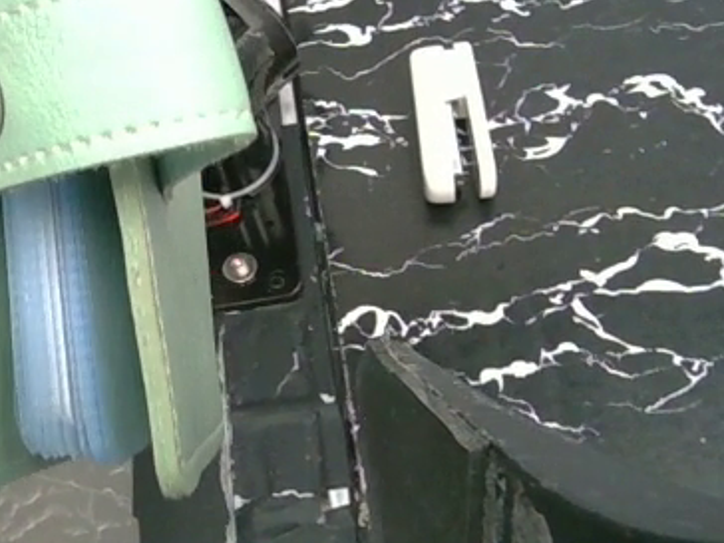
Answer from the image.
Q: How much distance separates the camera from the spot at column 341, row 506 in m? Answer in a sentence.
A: The depth is 0.453 meters.
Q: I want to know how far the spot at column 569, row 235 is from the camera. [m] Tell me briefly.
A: Estimated at 0.513 meters.
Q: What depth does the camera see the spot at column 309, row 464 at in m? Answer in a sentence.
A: It's roughly 0.464 meters from the lens.
